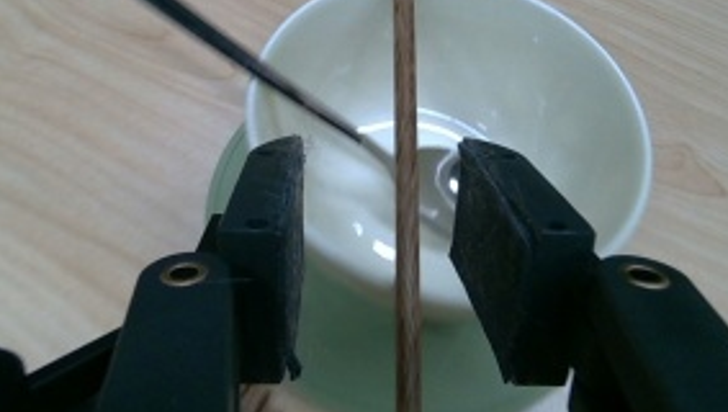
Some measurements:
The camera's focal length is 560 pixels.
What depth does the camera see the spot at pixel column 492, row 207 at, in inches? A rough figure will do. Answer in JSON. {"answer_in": 4}
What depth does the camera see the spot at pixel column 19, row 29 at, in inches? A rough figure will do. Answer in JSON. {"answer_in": 10}
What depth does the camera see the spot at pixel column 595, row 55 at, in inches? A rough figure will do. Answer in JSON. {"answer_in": 7}
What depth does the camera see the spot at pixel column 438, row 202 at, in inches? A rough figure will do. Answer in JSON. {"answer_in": 8}
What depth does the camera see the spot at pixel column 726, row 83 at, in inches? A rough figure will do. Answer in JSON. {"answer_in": 11}
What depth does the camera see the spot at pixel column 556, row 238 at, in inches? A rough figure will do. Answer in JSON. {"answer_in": 3}
